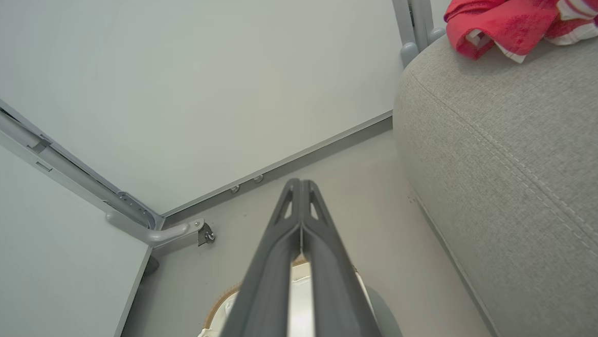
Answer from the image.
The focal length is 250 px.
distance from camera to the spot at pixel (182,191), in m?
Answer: 0.883 meters.
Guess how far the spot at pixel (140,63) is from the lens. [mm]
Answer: 609 millimeters.
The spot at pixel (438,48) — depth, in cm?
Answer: 35.2 centimeters.
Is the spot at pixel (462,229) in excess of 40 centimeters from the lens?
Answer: No.
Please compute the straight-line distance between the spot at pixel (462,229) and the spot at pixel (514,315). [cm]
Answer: 9.2 centimeters.
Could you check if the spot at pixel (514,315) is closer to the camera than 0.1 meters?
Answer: No.
